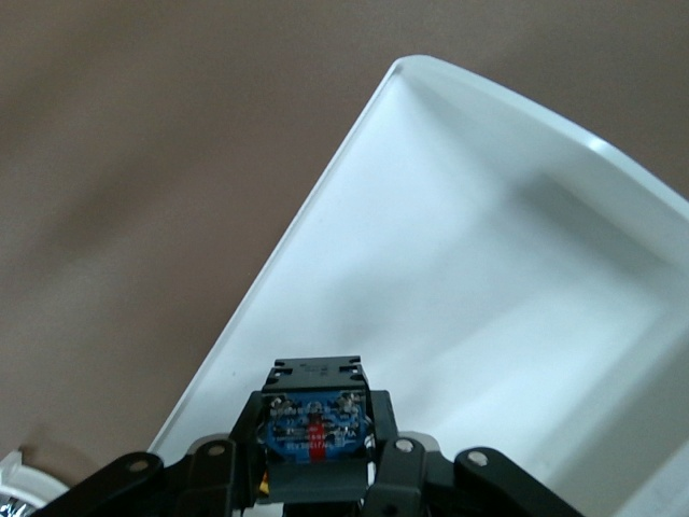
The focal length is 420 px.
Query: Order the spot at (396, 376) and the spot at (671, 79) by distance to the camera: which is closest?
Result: The closer one is the spot at (396, 376).
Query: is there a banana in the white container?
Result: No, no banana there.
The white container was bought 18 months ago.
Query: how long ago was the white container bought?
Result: 18 months ago
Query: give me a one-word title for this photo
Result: Robotics
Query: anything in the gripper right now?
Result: No, it doesn't appear to be holding anything.
